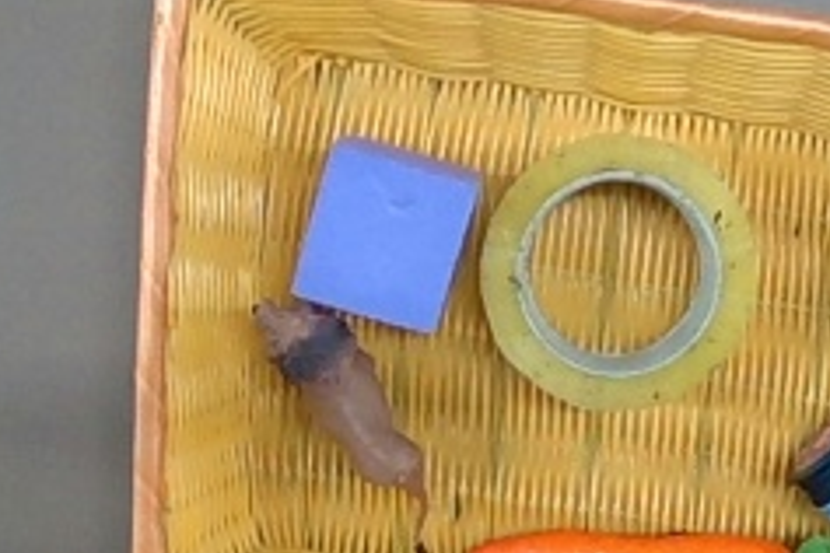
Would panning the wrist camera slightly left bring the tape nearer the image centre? no
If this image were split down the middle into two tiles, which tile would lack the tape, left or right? left
